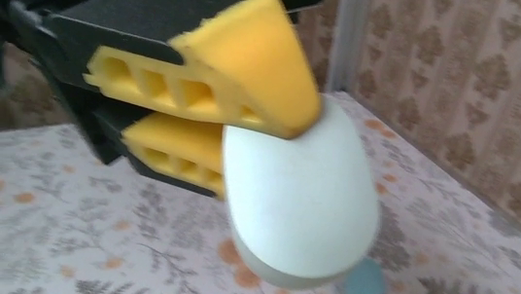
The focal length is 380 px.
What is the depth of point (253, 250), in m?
0.09
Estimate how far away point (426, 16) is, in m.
0.67
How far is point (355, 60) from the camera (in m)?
0.87
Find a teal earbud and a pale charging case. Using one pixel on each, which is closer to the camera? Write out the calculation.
Teal earbud: at (364, 284), depth ≈ 39.9 cm
Pale charging case: at (301, 199), depth ≈ 9.5 cm
Comparison: 9.5 < 39.9
Closer: pale charging case
